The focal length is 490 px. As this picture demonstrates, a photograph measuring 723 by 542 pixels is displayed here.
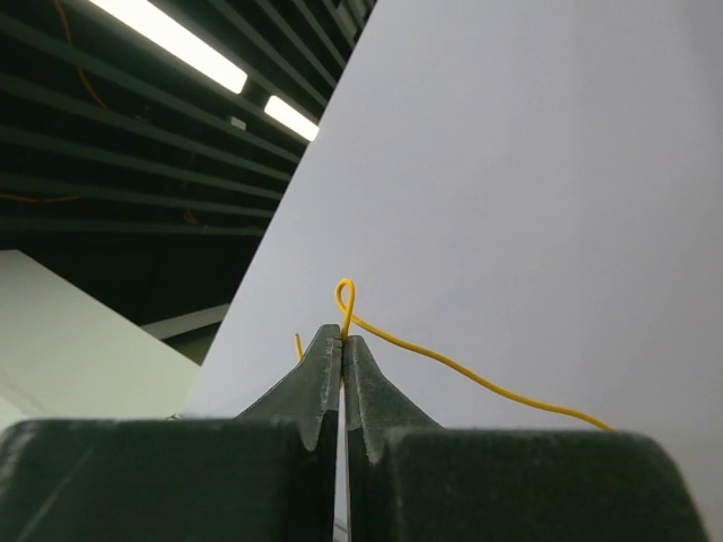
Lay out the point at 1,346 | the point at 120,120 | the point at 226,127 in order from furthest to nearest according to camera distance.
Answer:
the point at 226,127
the point at 120,120
the point at 1,346

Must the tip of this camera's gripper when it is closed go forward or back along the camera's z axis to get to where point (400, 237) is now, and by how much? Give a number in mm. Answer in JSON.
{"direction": "forward", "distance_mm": 553}

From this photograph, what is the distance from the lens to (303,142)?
11.051 feet

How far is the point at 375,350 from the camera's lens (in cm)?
71.7

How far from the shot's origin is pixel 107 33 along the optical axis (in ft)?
5.231

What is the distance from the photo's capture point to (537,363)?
0.675 metres

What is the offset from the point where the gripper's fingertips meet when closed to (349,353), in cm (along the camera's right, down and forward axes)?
(0.2, 0.0, -3.1)

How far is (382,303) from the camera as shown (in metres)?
0.712

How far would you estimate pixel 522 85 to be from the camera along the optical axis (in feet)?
2.163

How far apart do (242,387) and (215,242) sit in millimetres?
2311

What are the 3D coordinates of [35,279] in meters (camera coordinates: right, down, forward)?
(-1.023, 0.026, 1.485)

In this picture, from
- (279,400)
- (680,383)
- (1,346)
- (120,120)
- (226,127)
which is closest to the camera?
(279,400)

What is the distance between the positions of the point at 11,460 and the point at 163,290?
2.813m

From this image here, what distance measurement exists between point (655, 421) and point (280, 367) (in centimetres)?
52.6

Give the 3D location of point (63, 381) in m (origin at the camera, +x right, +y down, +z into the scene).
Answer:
(-0.714, 0.264, 1.135)

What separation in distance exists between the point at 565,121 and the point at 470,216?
0.173 m

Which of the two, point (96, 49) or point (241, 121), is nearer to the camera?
point (96, 49)

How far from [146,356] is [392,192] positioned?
3.485 feet

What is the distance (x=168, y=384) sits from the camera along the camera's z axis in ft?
4.475

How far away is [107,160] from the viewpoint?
183.1cm

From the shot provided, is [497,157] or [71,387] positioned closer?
[497,157]

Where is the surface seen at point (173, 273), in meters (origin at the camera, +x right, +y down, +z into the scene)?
(-1.041, 0.015, 2.659)

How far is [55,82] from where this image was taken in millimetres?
1527

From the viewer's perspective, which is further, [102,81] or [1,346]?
[102,81]

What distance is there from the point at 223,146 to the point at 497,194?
2.126m

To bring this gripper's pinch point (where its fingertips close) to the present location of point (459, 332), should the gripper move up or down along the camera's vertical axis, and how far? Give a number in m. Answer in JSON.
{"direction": "down", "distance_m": 0.067}

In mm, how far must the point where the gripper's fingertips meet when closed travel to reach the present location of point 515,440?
116
